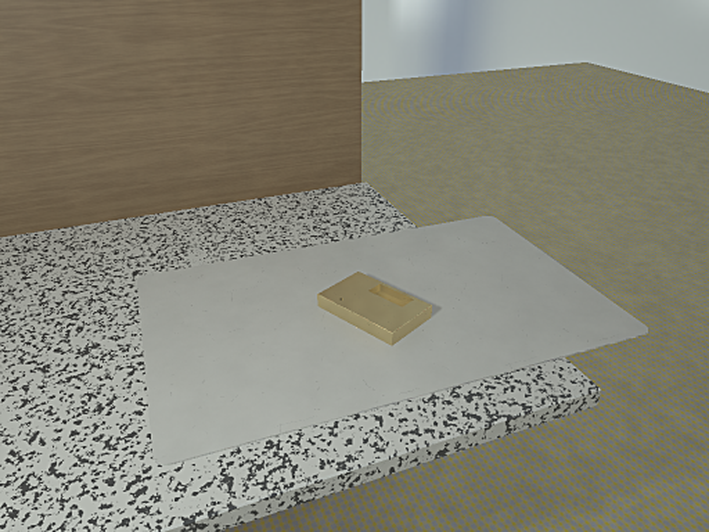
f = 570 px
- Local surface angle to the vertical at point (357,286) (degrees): 90
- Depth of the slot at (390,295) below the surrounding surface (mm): 12
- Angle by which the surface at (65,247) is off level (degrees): 0
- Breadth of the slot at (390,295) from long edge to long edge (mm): 26
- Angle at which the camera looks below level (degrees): 30
